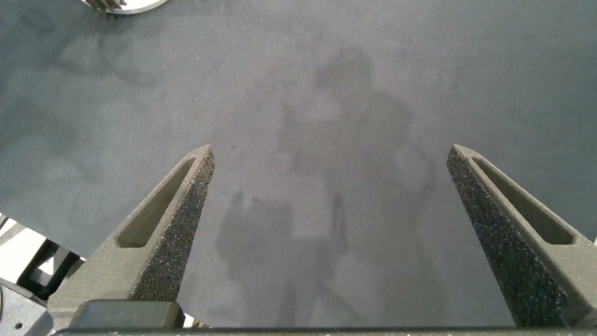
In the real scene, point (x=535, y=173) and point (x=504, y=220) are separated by 0.336 m, point to point.
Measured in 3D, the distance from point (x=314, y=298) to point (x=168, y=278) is 0.258 m.
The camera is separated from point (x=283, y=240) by 0.315 m.
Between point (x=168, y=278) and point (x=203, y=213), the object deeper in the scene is point (x=203, y=213).
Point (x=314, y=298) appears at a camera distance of 0.314 m.
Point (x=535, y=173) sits 0.347 m from the camera.
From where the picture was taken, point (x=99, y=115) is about 0.308 m away.
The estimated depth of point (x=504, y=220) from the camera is 0.088 m.
